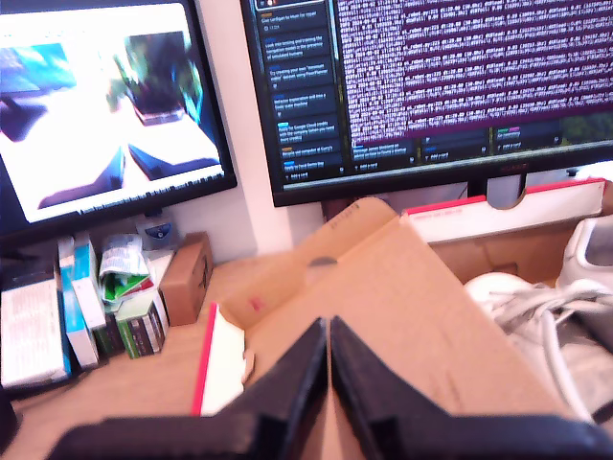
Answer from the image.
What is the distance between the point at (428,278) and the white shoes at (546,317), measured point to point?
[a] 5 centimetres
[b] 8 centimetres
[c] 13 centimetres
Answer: b
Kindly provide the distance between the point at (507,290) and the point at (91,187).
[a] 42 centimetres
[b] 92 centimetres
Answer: a
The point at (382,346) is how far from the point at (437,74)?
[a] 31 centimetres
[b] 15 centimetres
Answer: a
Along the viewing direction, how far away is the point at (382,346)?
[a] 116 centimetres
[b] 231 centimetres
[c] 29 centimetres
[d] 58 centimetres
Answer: c
